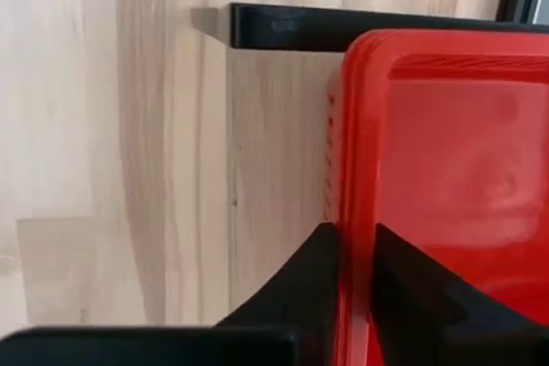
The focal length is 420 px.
If the end effector travels 0.1 metres straight along where it's pointed, does it stop short of the red basket seen at (525, 177)? no
Am I to the right of the red basket seen at (525, 177), meaning I should slide left? no
